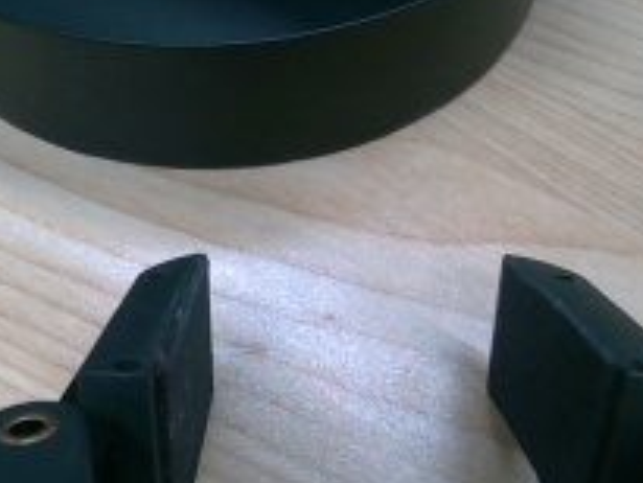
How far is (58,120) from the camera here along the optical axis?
4.96 inches

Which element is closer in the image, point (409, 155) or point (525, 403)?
point (525, 403)

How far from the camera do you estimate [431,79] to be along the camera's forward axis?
13.1cm

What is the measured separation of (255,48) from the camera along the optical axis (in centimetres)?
10.7

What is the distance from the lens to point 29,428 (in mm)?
63

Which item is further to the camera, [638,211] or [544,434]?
[638,211]

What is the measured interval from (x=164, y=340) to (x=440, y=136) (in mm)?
83

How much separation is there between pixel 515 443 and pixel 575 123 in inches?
2.74

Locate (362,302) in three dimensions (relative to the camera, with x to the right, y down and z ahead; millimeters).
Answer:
(7, 11, 116)

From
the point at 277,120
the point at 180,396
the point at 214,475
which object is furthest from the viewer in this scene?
the point at 277,120

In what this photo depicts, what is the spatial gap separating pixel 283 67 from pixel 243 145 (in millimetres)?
20

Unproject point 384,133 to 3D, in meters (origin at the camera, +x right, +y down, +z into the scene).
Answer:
(0.012, -0.021, 0.136)

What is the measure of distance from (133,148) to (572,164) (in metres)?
0.08

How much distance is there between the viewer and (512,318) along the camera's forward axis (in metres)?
0.09

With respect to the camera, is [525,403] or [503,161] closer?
[525,403]

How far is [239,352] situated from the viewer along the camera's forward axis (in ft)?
0.36

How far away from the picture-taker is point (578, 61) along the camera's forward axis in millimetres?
151

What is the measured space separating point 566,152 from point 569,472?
78mm

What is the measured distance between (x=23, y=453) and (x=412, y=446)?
0.06 m

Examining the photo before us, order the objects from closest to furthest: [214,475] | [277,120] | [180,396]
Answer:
1. [180,396]
2. [214,475]
3. [277,120]

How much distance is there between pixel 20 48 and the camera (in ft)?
0.37

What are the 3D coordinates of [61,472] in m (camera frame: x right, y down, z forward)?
(-0.022, 0.020, 0.056)

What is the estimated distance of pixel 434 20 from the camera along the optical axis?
0.385ft
